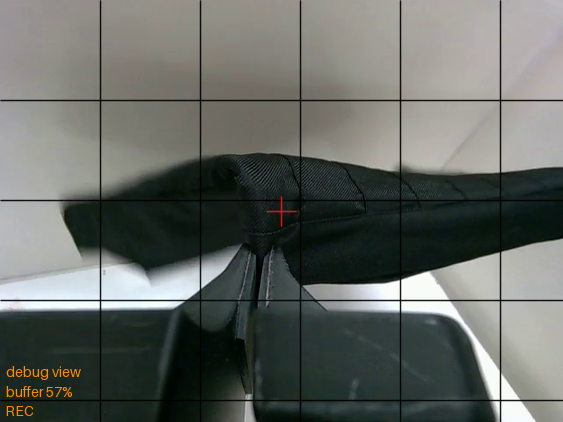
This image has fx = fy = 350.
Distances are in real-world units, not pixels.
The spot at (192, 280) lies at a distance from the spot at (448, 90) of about 0.55 m.
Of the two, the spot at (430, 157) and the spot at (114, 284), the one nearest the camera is the spot at (114, 284).
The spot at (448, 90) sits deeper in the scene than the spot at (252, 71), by 0.17 m.
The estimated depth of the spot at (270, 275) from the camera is 0.10 m.
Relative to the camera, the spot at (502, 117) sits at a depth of 0.66 m.
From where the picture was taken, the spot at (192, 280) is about 0.63 m away.
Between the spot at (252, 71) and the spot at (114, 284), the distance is 0.41 m.
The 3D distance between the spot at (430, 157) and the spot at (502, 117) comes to 0.15 m.
